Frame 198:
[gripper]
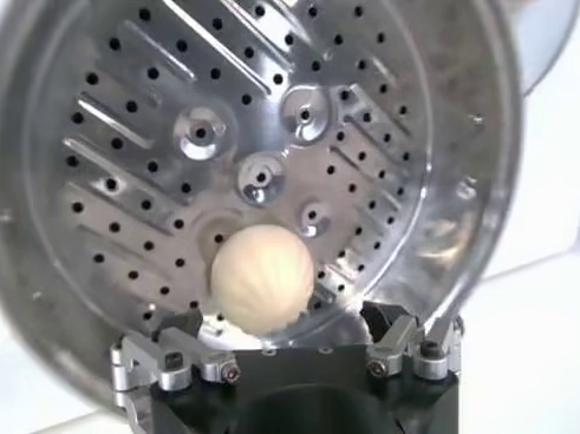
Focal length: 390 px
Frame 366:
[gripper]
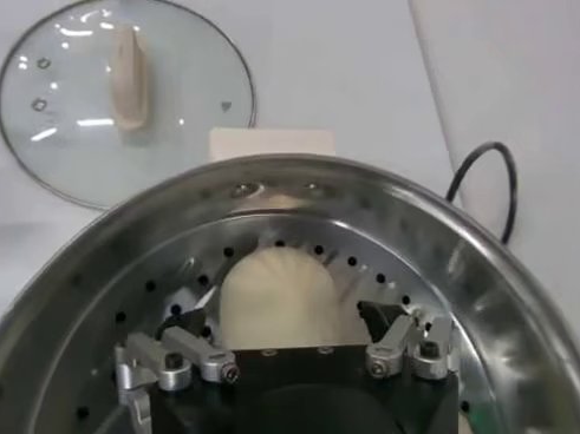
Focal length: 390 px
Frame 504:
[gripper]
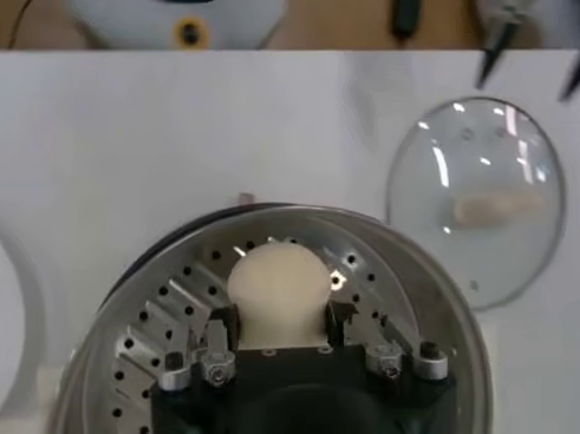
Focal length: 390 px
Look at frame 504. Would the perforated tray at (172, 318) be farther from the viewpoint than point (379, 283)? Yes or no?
No
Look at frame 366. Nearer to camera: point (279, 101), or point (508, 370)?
Of point (279, 101) and point (508, 370), the one in front from the camera's view is point (508, 370).
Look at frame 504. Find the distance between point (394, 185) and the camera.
Measured from the camera, point (394, 185) is 50.2 cm away.
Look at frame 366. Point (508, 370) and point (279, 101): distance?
The estimated distance from point (279, 101) to point (508, 370) is 36.0 cm.
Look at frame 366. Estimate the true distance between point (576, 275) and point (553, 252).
The straight-line distance between point (576, 275) and point (553, 252) is 3.5 cm.
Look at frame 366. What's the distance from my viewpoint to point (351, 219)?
Seen from the camera, point (351, 219) lies at a depth of 25.9 cm.
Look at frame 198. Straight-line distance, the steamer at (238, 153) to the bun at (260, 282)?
The distance from the steamer at (238, 153) to the bun at (260, 282) is 8.2 cm.
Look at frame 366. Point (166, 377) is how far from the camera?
From where the picture was taken, point (166, 377) is about 13.9 cm away.
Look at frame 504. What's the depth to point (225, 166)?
The z-distance from the camera to point (225, 166) is 44.3 cm.
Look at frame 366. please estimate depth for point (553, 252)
The distance from the camera to point (553, 252) is 45.6 cm.
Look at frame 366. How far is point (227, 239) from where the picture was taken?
Point (227, 239) is at a depth of 25.6 cm.
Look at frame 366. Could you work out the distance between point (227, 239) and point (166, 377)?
The distance separating point (227, 239) and point (166, 377) is roughly 12.5 cm.
